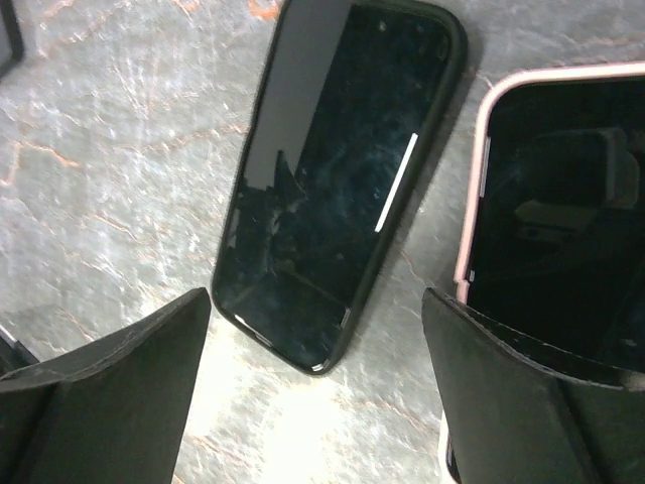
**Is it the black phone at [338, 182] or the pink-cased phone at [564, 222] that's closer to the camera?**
pink-cased phone

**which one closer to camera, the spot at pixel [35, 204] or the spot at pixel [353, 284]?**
spot at pixel [353, 284]

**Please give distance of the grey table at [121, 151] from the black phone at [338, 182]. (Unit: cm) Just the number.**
14.7

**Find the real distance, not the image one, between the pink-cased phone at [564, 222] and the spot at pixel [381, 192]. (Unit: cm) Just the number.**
6.1

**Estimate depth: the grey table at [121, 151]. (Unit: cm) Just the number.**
23.0

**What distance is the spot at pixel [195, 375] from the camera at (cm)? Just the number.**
13.4

